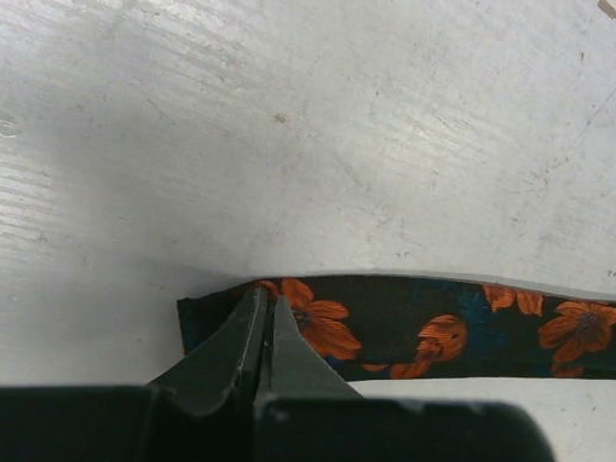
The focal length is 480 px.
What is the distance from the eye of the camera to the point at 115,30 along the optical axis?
115 millimetres

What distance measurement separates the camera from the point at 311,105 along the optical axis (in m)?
0.14

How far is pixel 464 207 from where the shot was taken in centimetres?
17.4

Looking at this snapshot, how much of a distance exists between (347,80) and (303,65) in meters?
0.01

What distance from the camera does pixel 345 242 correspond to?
16.0 centimetres

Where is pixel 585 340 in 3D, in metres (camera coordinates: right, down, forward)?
(0.125, 0.049, 0.217)

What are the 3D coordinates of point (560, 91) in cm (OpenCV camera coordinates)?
(9.0, -5.0, 17.5)

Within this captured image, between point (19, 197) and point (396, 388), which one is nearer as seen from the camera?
point (19, 197)

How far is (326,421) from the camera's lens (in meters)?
0.03

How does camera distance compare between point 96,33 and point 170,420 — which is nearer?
point 170,420

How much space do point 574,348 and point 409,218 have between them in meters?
0.11

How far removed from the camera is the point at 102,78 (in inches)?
4.60

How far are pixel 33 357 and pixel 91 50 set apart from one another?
0.09 meters

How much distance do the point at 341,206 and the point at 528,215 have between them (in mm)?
81

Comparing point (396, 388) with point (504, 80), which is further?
point (396, 388)

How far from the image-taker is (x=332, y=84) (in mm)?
141

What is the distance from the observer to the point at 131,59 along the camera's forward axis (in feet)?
0.39
